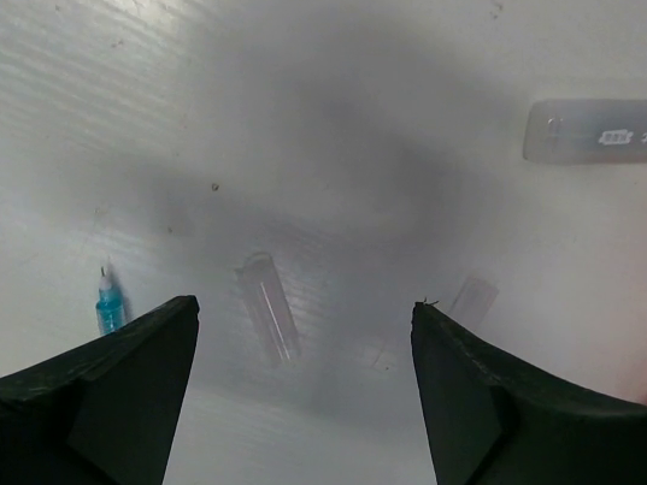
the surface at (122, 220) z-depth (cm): 16.4
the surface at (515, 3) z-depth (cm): 16.0
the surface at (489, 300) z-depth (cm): 20.5
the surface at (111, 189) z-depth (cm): 16.0
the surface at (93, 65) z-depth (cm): 14.5
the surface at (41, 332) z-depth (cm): 17.4
